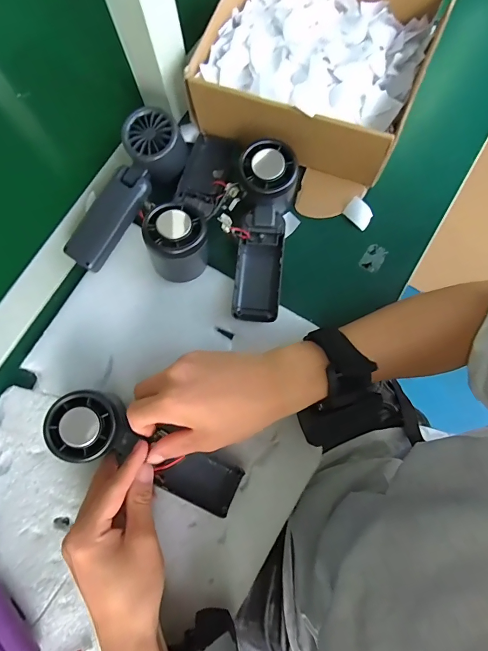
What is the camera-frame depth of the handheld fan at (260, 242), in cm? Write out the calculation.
Opposite edges: (270, 140), (240, 320)
Physical size across the view ≈ 17.7 cm
Apparent size = √((270 - 240)² + (320 - 140)²) = 182 px
Focal length ≈ 380 px
Distance from the camera = focal length · physical size / apparent size = 380 · 17.7 / 182 = 37.0 cm
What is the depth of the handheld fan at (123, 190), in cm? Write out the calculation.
Opposite edges: (168, 113), (92, 271)
Physical size across the view ≈ 17.6 cm
Apparent size = √((168 - 92)² + (271 - 113)²) = 175 px
Distance from the camera = focal length · physical size / apparent size = 380 · 17.6 / 175 = 38.2 cm
